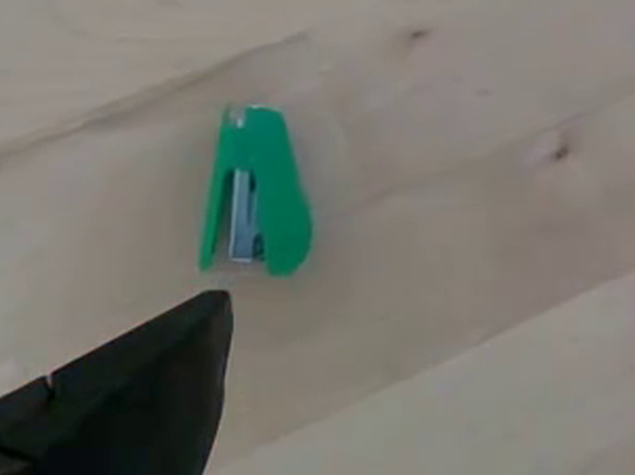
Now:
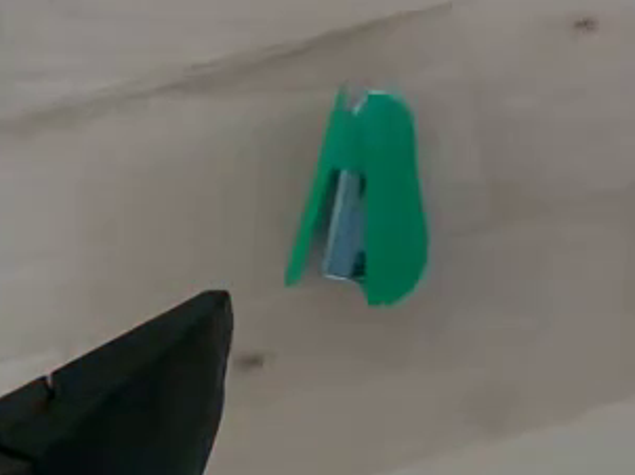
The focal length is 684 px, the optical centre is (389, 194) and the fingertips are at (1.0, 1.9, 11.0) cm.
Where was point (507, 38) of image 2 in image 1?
[357, 52]
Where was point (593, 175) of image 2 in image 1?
[443, 153]
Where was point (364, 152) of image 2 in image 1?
[251, 156]
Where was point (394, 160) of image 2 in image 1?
[276, 159]
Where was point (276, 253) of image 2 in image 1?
[187, 247]
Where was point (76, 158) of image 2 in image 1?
[13, 193]
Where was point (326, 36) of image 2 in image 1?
[209, 68]
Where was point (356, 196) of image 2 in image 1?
[249, 191]
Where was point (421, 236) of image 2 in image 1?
[306, 217]
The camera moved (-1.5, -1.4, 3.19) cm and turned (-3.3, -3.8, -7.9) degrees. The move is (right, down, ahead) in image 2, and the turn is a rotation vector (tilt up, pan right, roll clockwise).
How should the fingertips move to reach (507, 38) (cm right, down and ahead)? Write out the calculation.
Match in image 1: (357, 52)
Lens distortion: small
Without the rotation = (357, 52) rotated by (3.3, 3.8, 7.9) degrees = (425, 10)
Disparity in x = 425 − 507 = -82 px
Pixels from centre = 425 − 389 = 36 px
Depth = (focal length × move right − pixels from centre × move ahead) / disparity = (684 × (-1.5) − 36 × 3.19) / (-82) = (-1026 − 114.84) / (-82) = -1140.84 / (-82) = 13.9 cm
Right of the camera = (x − centre x) × depth / focal length = (507 − 389) × 13.9 / 684 = 2.4 cm
Down from the camera = (y − centre y) × depth / focal length = (38 − 194) × 13.9 / 684 = -3.2 cm
Offset = (right, down, depth) − fingertips = (2.4, -3.2, 13.9) − (1.0, 1.9, 11.0) = (1.4, -5.1, 2.9) cm
Between the fingers? no
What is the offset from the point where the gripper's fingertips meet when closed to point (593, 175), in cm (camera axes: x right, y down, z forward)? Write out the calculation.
Match in image 1: (443, 153)
Lens distortion: small
Without the rotation = (443, 153) rotated by (3.3, 3.8, 7.9) degrees = (497, 124)
Disparity in x = 497 − 593 = -96 px
Pixels from centre = 497 − 389 = 108 px
Depth = (focal length × move right − pixels from centre × move ahead) / disparity = (684 × (-1.5) − 108 × 3.19) / (-96) = (-1026 − 344.52) / (-96) = -1370.52 / (-96) = 14.3 cm
Right of the camera = (x − centre x) × depth / focal length = (593 − 389) × 14.3 / 684 = 4.3 cm
Down from the camera = (y − centre y) × depth / focal length = (175 − 194) × 14.3 / 684 = -0.4 cm
Offset = (right, down, depth) − fingertips = (4.3, -0.4, 14.3) − (1.0, 1.9, 11.0) = (3.3, -2.3, 3.3) cm
Between the fingers? no
